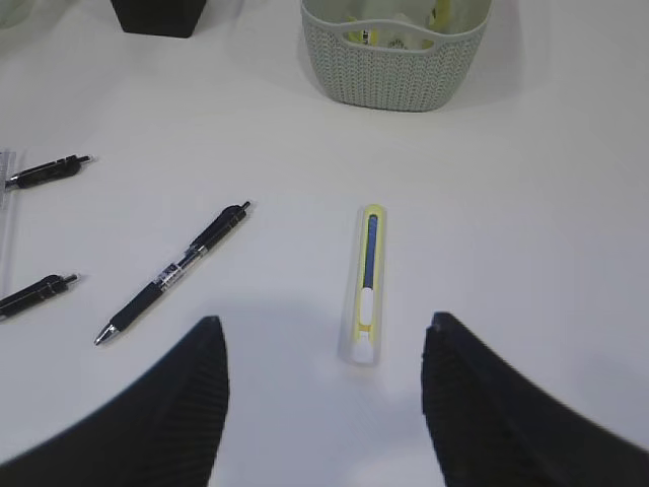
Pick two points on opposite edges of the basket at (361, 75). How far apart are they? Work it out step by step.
Physical span ≈ 13.3 cm
Edges: (309, 55), (474, 55)
Span in the image = 474 - 309 = 165 px
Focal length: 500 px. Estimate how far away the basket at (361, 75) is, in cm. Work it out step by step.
Distance from the camera = focal length · physical span / span in the image = 500 · 13.3 / 165 = 40.3 cm
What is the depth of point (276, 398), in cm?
32.0
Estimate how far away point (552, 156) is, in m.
0.418
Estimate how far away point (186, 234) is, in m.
0.388
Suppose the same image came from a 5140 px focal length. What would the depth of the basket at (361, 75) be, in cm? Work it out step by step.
Distance from the camera = focal length · physical span / span in the image = 5140 · 13.3 / 165 = 414.3 cm
